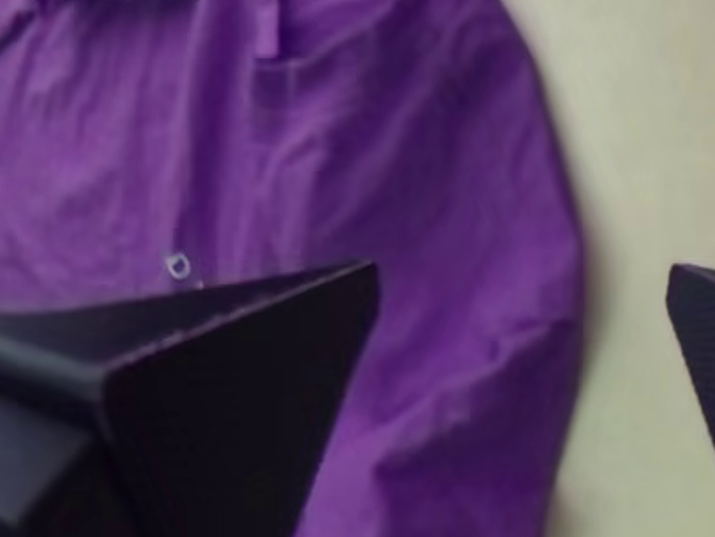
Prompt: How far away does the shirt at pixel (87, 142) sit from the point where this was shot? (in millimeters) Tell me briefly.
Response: Approximately 331 mm.

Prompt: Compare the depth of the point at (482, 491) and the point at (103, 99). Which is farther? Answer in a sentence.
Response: The point at (103, 99), it's more distant.

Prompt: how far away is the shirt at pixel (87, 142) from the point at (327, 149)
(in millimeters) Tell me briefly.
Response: 198 mm

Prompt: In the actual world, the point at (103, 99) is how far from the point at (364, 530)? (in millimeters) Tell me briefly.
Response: 256 mm

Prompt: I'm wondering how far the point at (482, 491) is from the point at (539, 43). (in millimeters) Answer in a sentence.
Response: The distance is about 166 mm.

